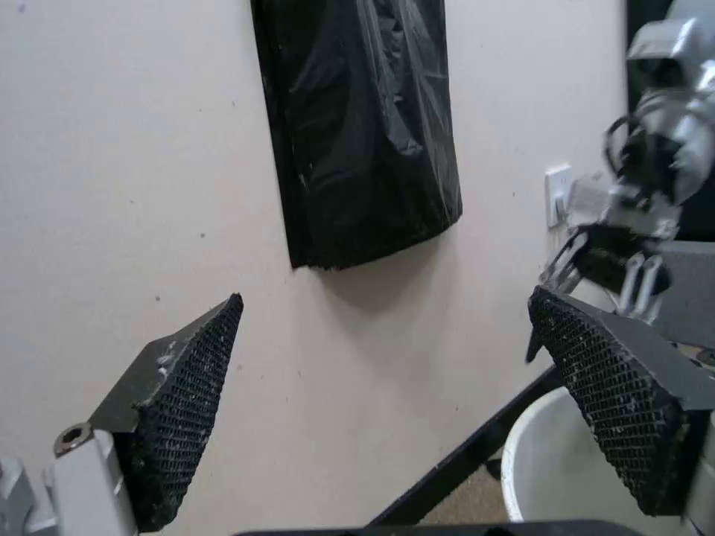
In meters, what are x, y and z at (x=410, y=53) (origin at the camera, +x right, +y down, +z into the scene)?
(0.067, -0.208, 0.462)

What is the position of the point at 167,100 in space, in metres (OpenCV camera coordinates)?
(-0.217, -0.146, 0.413)

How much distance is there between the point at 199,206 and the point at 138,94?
0.360 feet

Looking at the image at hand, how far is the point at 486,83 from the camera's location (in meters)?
0.630

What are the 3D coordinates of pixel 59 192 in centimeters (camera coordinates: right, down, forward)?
(-30.9, -6.2, 37.5)

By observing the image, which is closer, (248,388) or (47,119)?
(47,119)

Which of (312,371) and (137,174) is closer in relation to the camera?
(137,174)

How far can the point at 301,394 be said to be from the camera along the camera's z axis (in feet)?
1.754

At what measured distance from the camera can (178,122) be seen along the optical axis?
42.2 cm

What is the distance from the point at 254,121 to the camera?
0.463 m

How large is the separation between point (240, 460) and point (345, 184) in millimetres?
314

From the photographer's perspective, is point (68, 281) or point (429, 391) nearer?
point (68, 281)

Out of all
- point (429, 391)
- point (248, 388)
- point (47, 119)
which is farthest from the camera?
point (429, 391)

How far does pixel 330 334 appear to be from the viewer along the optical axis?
1.807 feet

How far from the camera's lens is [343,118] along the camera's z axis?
1.473 feet

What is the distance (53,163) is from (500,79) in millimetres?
648

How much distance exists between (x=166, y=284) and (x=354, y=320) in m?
0.265

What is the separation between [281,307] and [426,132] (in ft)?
0.857

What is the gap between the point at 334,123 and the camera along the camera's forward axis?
45.4 cm

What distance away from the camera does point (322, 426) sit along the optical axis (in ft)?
1.835

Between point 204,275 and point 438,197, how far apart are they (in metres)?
0.312

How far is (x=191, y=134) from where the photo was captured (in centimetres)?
42.9

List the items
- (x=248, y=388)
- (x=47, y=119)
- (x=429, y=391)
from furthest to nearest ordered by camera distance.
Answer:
(x=429, y=391), (x=248, y=388), (x=47, y=119)
